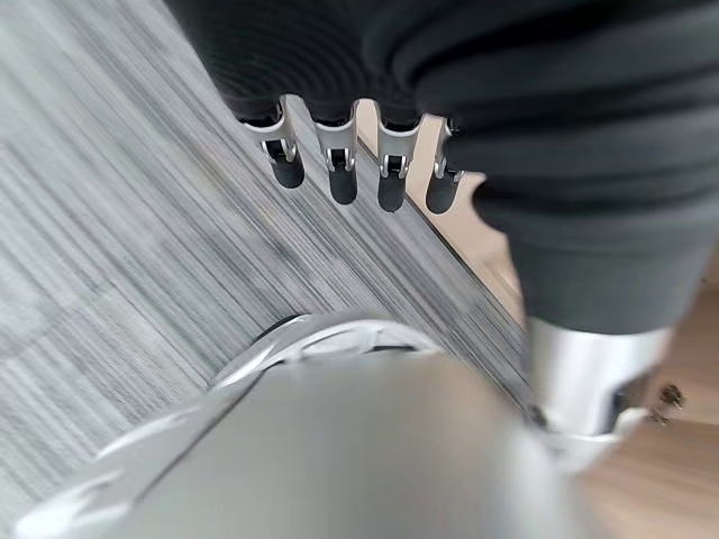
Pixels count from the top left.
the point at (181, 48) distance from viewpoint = 636 millimeters
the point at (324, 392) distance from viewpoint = 122 millimeters
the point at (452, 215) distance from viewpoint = 704 millimeters
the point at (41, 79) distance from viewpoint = 567 millimeters
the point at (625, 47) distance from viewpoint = 39 millimeters
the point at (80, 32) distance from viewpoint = 591 millimeters
